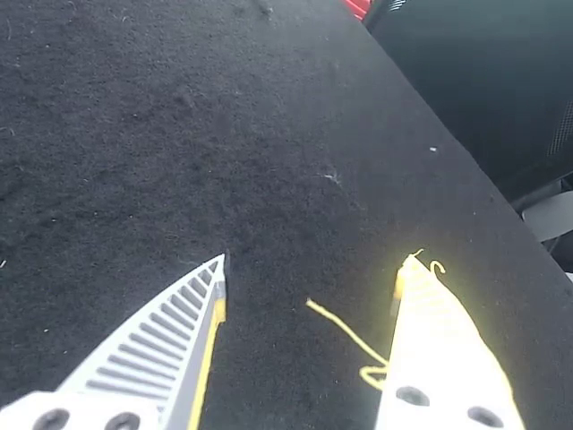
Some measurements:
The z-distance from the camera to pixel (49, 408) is 7.0 cm.
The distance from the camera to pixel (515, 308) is 32.4 cm.
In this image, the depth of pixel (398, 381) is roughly 8.0 cm.
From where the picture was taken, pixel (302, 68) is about 35.1 cm away.
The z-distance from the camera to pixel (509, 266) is 35.0 cm.
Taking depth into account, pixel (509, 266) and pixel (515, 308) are 4.1 cm apart.
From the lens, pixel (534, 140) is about 55.9 cm away.
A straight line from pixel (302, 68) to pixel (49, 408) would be 32.8 cm long.
